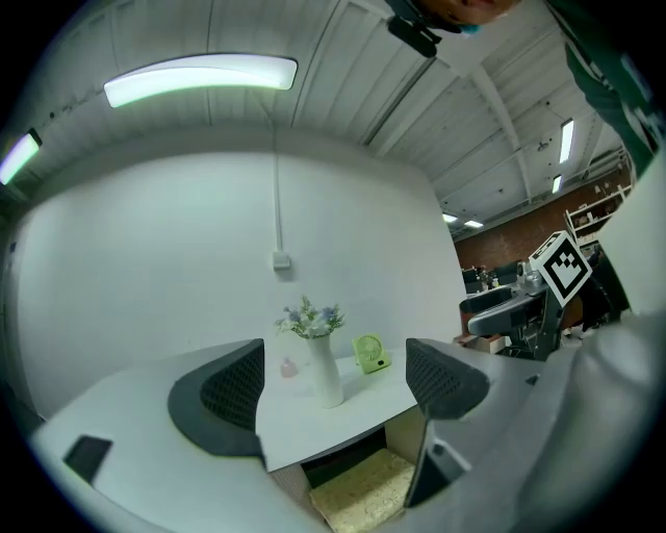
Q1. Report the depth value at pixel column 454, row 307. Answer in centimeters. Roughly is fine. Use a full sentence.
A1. In camera coordinates, pixel column 454, row 307 has a depth of 136 centimeters.

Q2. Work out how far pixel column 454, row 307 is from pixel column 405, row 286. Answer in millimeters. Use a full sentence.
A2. The real-world distance between pixel column 454, row 307 and pixel column 405, row 286 is approximately 776 millimeters.

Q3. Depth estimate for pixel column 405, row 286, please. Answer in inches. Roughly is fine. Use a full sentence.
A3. The camera is separated from pixel column 405, row 286 by 45 inches.

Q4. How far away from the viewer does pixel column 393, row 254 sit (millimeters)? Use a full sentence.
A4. Measured from the camera, pixel column 393, row 254 is 1164 millimeters away.

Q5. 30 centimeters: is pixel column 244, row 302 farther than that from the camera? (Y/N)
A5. Y

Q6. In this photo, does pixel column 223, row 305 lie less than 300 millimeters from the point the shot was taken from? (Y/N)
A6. N

